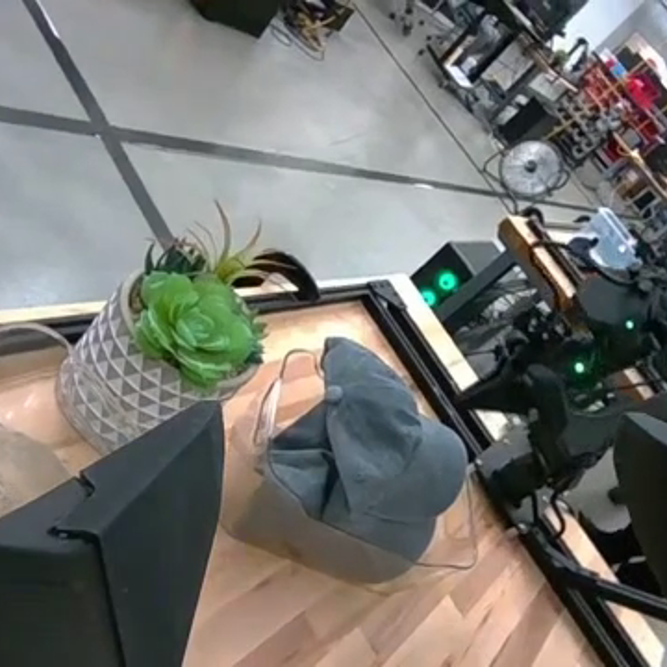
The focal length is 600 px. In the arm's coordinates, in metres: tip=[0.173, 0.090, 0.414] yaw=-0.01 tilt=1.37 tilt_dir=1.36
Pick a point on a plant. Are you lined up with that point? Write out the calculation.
Plant: pixel (199, 330)
Where the gripper would land if lowered vertically: left of the picture
Error right in the picture ≈ 0.007 m
Error up in the picture ≈ 0.305 m
Picture right, in the arm's axes = (cos(yaw), sin(yaw)) = (cos(-0.01), sin(-0.01)) = (1.000, -0.010)
Picture up, in the arm's axes = (-sin(yaw), cos(yaw)) = (0.010, 1.000)
Move = error right × picture right + error up × picture up = 0.007 × (1.000, -0.010) + 0.305 × (0.010, 1.000) = (0.010, 0.305) m
New position = tip + move = (0.173, 0.090) + (0.010, 0.305) = (0.183, 0.395) m
Distance to move = √(0.010² + 0.305²) = 0.305 m
Lined up (within 0.02 m)? 0.305 ≥ 0.02, so no
